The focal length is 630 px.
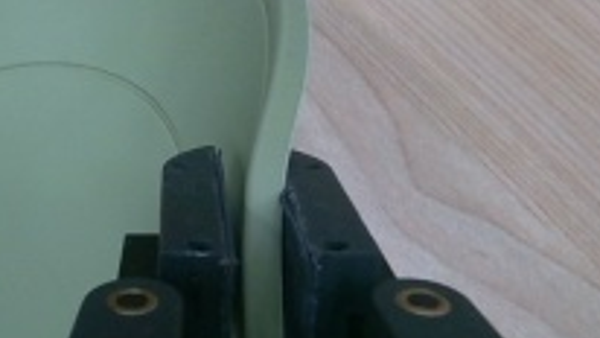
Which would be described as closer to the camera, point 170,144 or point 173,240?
point 173,240

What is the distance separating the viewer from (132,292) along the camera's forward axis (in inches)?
2.76

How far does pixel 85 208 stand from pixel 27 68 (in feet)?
0.127

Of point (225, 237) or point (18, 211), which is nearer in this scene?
point (225, 237)

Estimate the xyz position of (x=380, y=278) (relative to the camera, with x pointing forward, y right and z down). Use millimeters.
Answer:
(80, 9, 13)

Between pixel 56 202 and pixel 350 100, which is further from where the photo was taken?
pixel 350 100

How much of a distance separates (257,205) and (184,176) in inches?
0.48

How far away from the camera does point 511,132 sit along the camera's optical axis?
16.6 centimetres

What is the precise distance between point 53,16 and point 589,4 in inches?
5.42

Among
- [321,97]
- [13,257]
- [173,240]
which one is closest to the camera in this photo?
[173,240]

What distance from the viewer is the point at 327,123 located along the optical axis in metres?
0.163

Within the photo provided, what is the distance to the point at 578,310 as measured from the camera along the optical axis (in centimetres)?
15.4

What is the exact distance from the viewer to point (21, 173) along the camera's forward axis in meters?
0.129

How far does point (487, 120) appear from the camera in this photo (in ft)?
0.546

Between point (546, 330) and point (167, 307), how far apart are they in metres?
0.110

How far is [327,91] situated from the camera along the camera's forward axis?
0.165 metres

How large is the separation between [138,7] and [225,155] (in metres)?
0.048

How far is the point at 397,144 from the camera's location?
0.534 ft

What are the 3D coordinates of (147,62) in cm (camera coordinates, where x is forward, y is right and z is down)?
(13.8, -3.4, -2.4)

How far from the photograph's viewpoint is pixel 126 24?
141mm

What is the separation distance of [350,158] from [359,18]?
40 mm

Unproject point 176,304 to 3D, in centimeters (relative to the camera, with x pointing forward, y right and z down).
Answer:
(6.8, -1.4, 1.5)

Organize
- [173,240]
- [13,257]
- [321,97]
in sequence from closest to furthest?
[173,240], [13,257], [321,97]
